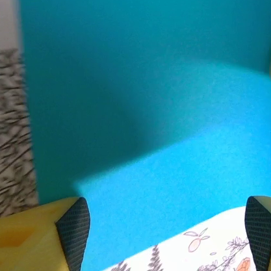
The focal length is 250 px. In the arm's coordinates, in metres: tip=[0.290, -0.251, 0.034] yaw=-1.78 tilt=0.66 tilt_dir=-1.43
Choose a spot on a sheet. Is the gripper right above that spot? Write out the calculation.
Sheet: pixel (166, 121)
Where the gripper would land: (140, 186)
Offset right in the picture ≈ 0.014 m
Offset up in the picture ≈ 0.026 m
Picture right, in the arm's axes = (cos(yaw), sin(yaw)) = (cos(-1.78), sin(-1.78)) = (-0.208, -0.978)
Picture up, in the arm's axes = (-sin(yaw), cos(yaw)) = (0.978, -0.208)
Move = offset right × picture right + offset up × picture up = 0.014 × (-0.208, -0.978) + 0.026 × (0.978, -0.208) = (0.023, -0.019) m
Goal = tip + move = (0.290, -0.251) + (0.023, -0.019) = (0.313, -0.270) m
Length of the move = √(0.023² + (-0.019)²) = 0.030 m
Lined up (within 0.02 m)? 0.030 ≥ 0.02, so no
